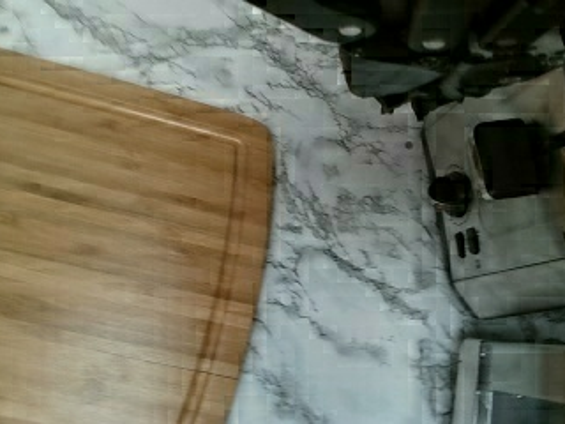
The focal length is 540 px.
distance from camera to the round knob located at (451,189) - 33.5 cm
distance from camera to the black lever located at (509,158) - 25.4 cm
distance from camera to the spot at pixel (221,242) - 34.8 cm
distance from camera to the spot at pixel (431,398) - 36.4 cm
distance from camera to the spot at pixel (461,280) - 34.3 cm
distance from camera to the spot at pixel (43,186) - 34.2 cm
